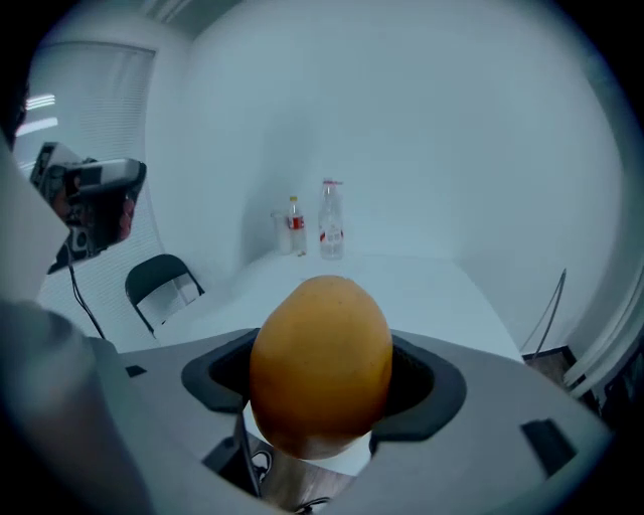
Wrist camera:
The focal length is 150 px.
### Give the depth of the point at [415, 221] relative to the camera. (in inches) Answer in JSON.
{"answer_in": 19.9}

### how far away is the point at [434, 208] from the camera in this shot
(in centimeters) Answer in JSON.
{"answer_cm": 46.3}

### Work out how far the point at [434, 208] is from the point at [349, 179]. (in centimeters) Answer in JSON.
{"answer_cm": 32.9}

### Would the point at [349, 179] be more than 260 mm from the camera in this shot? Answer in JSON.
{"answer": true}

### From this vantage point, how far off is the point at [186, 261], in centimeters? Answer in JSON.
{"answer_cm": 103.0}

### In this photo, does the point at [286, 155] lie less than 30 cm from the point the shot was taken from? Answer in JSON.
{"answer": false}

